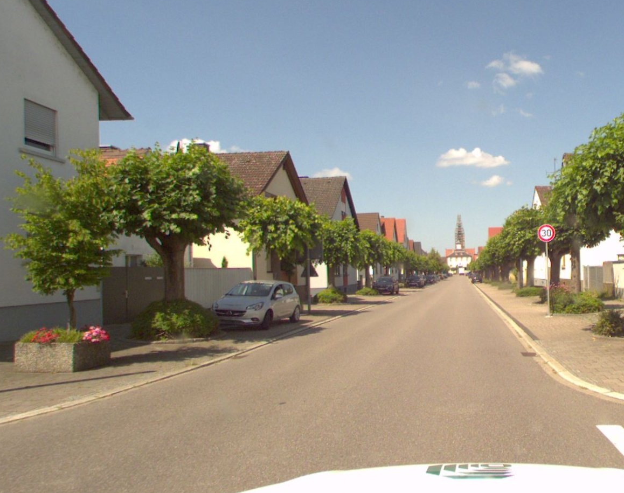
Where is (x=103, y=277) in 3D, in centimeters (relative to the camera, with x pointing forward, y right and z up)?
(1125, -362, -60)

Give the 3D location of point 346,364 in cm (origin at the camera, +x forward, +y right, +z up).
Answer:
(970, 72, -213)

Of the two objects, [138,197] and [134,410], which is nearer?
[134,410]

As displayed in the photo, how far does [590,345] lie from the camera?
393 inches

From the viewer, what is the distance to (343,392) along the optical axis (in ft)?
23.4

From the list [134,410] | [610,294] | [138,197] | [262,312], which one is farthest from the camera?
[610,294]

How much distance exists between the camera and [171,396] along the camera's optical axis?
331 inches

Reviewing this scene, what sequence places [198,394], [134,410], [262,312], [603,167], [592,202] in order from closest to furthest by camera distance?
[134,410] < [198,394] < [603,167] < [592,202] < [262,312]

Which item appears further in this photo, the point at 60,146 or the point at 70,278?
the point at 60,146

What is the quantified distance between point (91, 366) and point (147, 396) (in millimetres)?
2872

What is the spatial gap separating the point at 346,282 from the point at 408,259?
1526 cm

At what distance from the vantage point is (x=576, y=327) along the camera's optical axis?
1332 cm

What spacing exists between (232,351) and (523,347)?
6949 millimetres

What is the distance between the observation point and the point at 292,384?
8.21 metres

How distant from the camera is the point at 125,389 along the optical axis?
30.7ft

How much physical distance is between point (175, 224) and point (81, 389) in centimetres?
507

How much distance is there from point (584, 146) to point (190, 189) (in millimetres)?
9095

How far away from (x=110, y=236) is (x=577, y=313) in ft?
45.6

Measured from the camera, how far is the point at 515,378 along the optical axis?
7.39 m

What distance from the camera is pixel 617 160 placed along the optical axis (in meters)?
9.03

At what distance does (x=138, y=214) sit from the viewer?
44.9ft

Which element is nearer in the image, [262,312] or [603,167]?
[603,167]

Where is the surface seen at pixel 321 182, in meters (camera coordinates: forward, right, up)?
(49.02, 1.44, 5.70)
